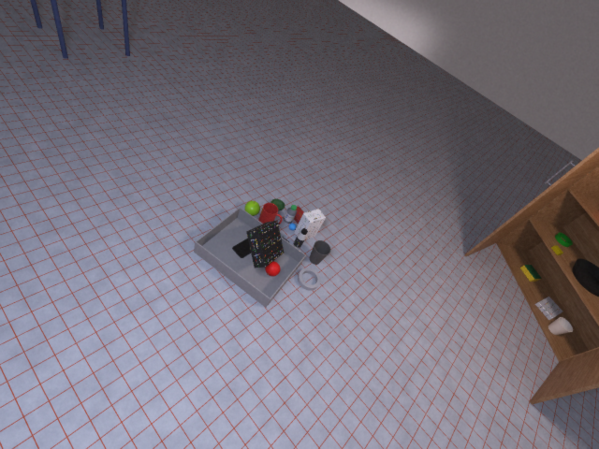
Prompt: Ranking pixel column 544, row 218 and the cup at column 321, row 249 by distance from the camera, which comes out farther?
Response: Pixel column 544, row 218 is more distant.

Prompt: In this picture, how far from the camera is pixel column 331, row 197?
Response: It's roughly 1.91 meters from the lens.

Prompt: Looking at this photo, what's the depth of the box at column 265, row 243?
Response: I'd estimate 1.31 meters.

Prompt: How much larger is the depth of pixel column 258, row 192 than that of pixel column 61, row 427?
Response: Just about 0.86 meters.

